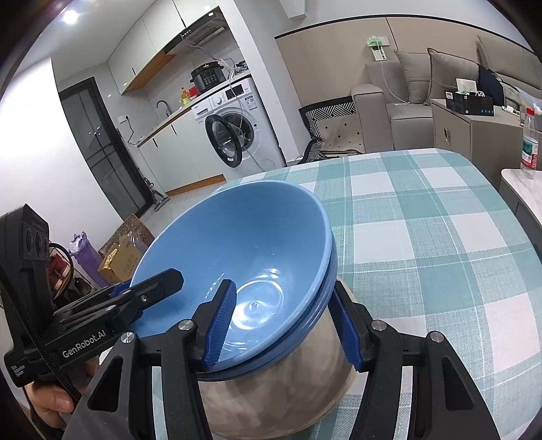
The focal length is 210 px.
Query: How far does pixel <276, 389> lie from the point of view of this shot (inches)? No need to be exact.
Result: Approximately 6 in
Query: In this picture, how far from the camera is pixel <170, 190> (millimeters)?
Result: Approximately 2425 mm
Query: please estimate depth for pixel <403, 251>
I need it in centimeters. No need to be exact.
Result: Approximately 22 cm
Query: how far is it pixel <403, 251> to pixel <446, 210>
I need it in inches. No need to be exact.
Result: Approximately 4 in
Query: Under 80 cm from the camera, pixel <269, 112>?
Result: No
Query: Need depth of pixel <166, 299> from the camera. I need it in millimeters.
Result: Approximately 163 mm
